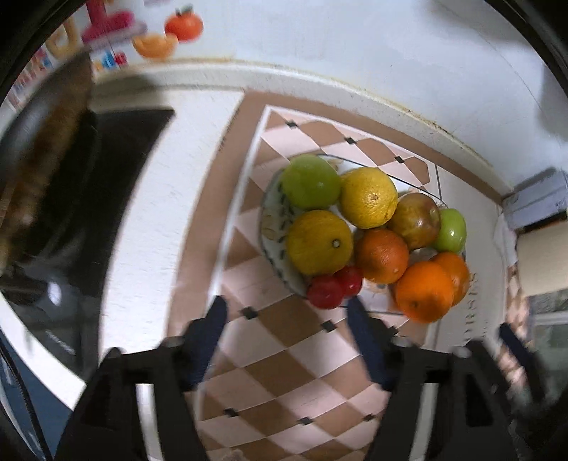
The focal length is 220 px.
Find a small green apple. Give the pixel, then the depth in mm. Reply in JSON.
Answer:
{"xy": [451, 230], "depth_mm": 201}

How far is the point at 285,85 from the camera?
26.2cm

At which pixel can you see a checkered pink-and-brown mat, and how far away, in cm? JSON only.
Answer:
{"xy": [284, 372], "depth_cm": 19.8}

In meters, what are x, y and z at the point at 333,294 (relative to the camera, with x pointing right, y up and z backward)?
(0.040, -0.044, -0.173)

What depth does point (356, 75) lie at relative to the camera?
9.04 inches

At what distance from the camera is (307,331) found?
21.1 centimetres

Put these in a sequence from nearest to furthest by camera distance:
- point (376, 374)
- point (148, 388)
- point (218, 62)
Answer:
point (376, 374)
point (148, 388)
point (218, 62)

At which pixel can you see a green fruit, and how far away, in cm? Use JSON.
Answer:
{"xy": [309, 181], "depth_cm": 17.8}

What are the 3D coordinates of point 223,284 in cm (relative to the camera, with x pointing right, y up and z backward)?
(-6.3, -4.5, -21.1)

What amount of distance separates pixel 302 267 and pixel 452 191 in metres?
0.32

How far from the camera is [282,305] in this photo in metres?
0.21

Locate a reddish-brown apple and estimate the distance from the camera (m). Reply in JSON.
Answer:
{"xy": [415, 220], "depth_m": 0.191}

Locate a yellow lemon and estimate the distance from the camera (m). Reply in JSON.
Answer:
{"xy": [319, 241], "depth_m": 0.167}

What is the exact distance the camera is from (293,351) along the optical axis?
204mm

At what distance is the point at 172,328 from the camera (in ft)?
0.63

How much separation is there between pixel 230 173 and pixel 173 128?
0.12 meters

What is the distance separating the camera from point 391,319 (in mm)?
226

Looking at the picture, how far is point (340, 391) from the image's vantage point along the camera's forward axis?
19.9 centimetres

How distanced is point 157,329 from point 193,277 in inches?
2.87

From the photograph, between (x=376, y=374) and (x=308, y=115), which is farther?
(x=308, y=115)

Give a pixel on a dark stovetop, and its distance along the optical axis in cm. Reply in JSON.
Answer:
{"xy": [117, 170], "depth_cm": 21.6}

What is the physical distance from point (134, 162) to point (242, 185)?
15.7 cm

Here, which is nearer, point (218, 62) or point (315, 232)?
point (315, 232)
